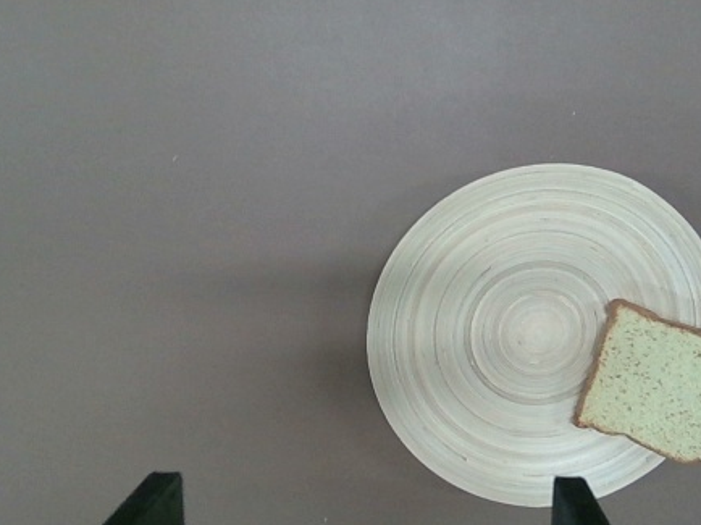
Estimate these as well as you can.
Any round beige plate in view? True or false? True.
